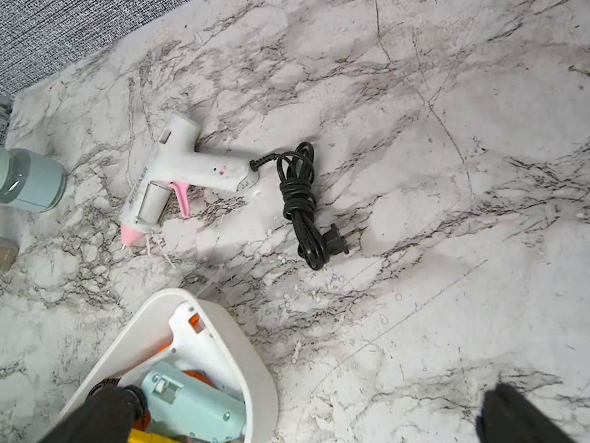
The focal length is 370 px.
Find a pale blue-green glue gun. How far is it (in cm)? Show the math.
Location: (188, 404)
Edge pixels: (178, 435), (204, 384)
Size in the image = √((204 - 178)² + (435 - 384)²) = 57 px
Actual size ≈ 4.8 cm
Depth = focal length · actual size / size in the image = 370 · 4.8 / 57 = 31.2 cm
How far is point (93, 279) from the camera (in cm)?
49.0
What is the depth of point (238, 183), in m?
0.400
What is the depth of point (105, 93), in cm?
59.1
